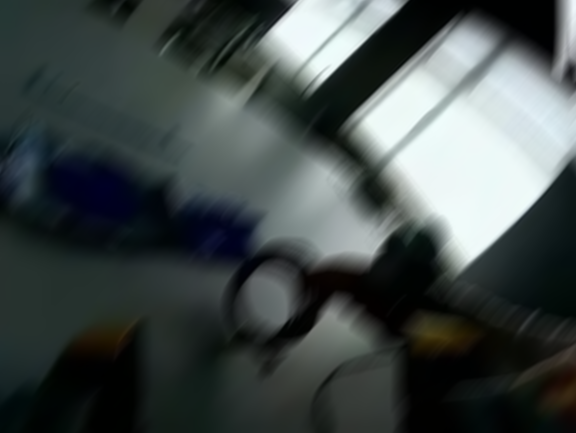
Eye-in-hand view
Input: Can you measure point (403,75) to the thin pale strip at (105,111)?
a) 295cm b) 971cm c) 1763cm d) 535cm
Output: a)
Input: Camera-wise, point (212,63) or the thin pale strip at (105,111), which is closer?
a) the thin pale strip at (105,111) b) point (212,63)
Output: a)
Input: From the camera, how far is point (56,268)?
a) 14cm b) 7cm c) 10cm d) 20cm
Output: d)
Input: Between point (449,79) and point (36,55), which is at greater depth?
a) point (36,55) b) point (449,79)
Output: b)
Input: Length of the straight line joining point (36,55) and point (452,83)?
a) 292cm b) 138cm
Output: a)
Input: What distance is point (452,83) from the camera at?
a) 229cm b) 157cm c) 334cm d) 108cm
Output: a)
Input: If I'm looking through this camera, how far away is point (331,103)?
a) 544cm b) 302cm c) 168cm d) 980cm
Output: b)
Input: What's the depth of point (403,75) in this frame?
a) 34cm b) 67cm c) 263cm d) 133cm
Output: c)
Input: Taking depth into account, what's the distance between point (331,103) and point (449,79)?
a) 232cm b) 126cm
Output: b)
